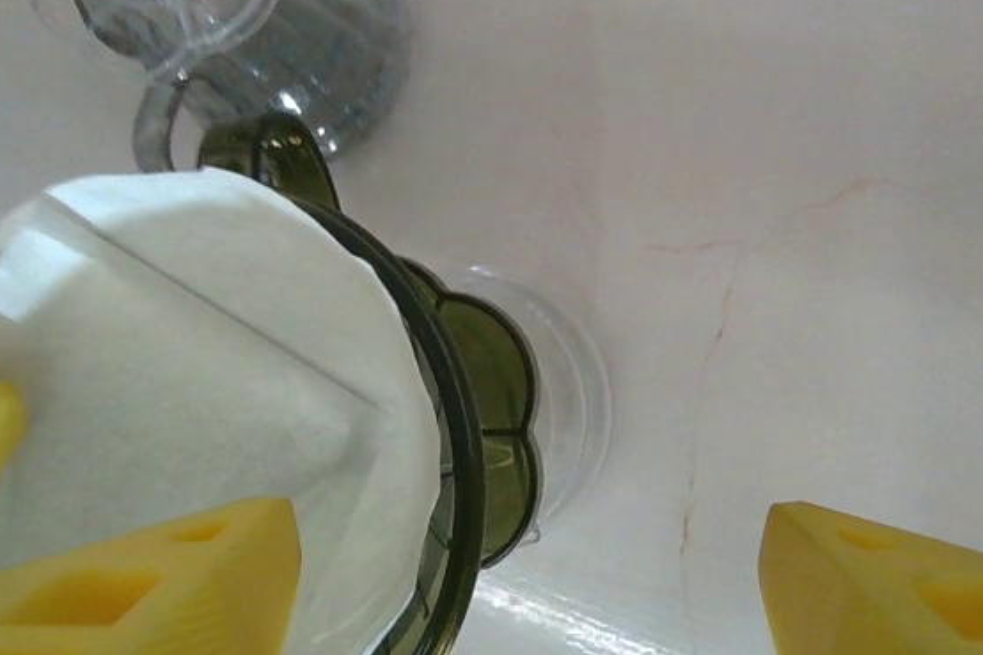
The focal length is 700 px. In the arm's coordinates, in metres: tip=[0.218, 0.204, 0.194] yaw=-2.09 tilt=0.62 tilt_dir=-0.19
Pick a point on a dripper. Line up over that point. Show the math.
Dripper: pixel (465, 446)
Going straight down, the gripper lands at: (635, 425)
Error right in the image ~ -0.014 m
Error up in the image ~ 0.010 m, ignoring height (the point only appears below the landing spot because of the viewpoint)
Image right, in the arm's axes = (cos(yaw), sin(yaw)) = (cos(-2.09), sin(-2.09)) = (-0.496, -0.868)
Image up, in the arm's axes = (-sin(yaw), cos(yaw)) = (0.868, -0.496)
Move = error right * image right + error up * image up = -0.014 * (-0.496, -0.868) + 0.010 * (0.868, -0.496) = (0.016, 0.007) m
New position = tip + move = (0.218, 0.204) + (0.016, 0.007) = (0.234, 0.211) m
Length of the move = sqrt(0.016**2 + 0.007**2) = 0.017 m
Lined up before the move (within 0.02 m)? 0.017 < 0.02, so yes
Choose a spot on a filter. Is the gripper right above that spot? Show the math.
Filter: pixel (187, 375)
Going straight down, the gripper lands at: (635, 425)
Error right in the image ~ -0.072 m
Error up in the image ~ 0.021 m
Image right, in the arm's axes = (cos(yaw), sin(yaw)) = (cos(-2.09), sin(-2.09)) = (-0.496, -0.868)
Image up, in the arm's axes = (-sin(yaw), cos(yaw)) = (0.868, -0.496)
Move = error right * image right + error up * image up = -0.072 * (-0.496, -0.868) + 0.021 * (0.868, -0.496) = (0.054, 0.052) m
New position = tip + move = (0.218, 0.204) + (0.054, 0.052) = (0.272, 0.256) m
Length of the move = sqrt(0.054**2 + 0.052**2) = 0.075 m
Lined up (within 0.02 m)? 0.075 >= 0.02, so no
